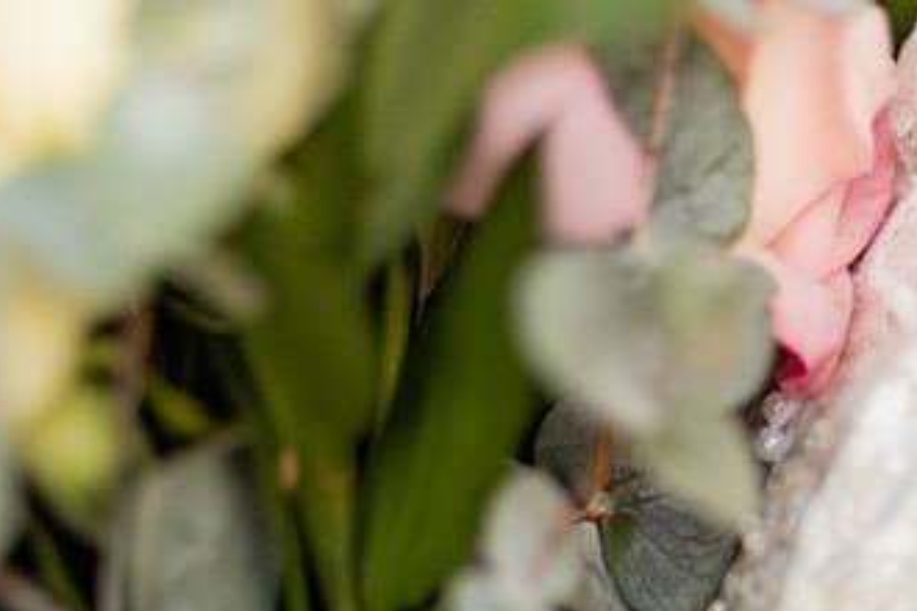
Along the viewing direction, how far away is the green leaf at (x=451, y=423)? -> roughly 0.320 meters
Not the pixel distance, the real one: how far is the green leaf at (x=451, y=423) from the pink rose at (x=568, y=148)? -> roughly 0.037 meters
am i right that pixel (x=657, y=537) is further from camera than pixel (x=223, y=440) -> yes
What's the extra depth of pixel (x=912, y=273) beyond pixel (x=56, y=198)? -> roughly 0.088 meters
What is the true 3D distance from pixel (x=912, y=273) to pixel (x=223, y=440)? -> roughly 0.095 meters
